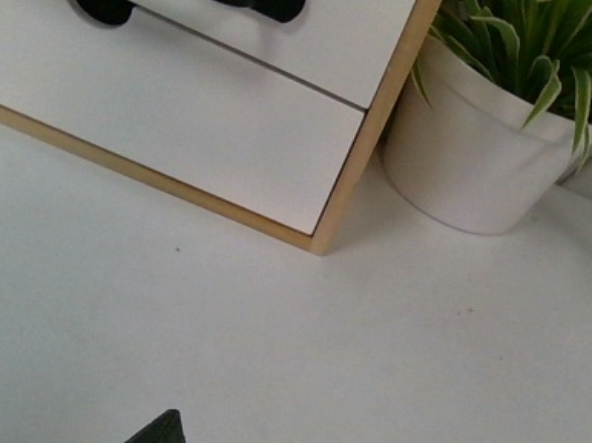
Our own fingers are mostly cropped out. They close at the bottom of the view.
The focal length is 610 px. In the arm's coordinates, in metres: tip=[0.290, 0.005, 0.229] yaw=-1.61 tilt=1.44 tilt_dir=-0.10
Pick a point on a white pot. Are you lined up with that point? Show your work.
White pot: at (459, 158)
Spot straight below the gripper: below the picture
Error right in the picture ≈ 0.105 m
Error up in the picture ≈ 0.367 m
Picture right, in the arm's axes = (cos(yaw), sin(yaw)) = (cos(-1.61), sin(-1.61)) = (-0.039, -0.999)
Picture up, in the arm's axes = (-sin(yaw), cos(yaw)) = (0.999, -0.039)
Move = error right · picture right + error up · picture up = 0.105 · (-0.039, -0.999) + 0.367 · (0.999, -0.039) = (0.363, -0.119) m
Target = tip + move = (0.290, 0.005) + (0.363, -0.119) = (0.653, -0.114) m
Distance to move = √(0.363² + (-0.119)²) = 0.382 m
Lined up (within 0.02 m)? 0.382 ≥ 0.02, so no
